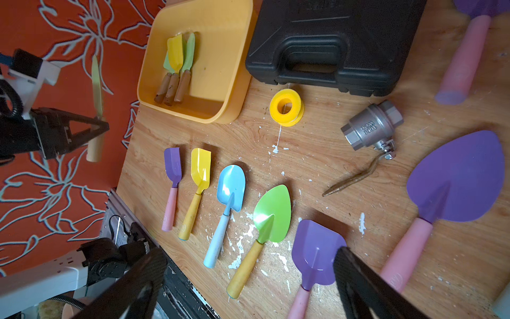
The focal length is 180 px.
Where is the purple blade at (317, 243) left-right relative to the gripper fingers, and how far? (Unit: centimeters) right by 10.5
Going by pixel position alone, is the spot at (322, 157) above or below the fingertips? above
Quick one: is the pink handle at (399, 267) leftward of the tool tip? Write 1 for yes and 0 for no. 0
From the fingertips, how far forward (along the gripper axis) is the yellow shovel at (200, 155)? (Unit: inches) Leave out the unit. 12.4
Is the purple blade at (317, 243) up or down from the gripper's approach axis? down
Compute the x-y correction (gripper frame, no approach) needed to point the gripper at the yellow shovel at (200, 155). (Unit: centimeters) left by 11.9, then down by 10.1
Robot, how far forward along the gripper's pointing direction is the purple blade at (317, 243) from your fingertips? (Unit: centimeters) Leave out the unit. 13.2
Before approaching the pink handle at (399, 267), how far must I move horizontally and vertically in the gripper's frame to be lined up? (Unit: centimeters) right by 17.7, then down by 11.8
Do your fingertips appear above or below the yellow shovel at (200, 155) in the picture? below
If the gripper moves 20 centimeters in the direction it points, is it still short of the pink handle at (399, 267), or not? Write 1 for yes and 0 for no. 0
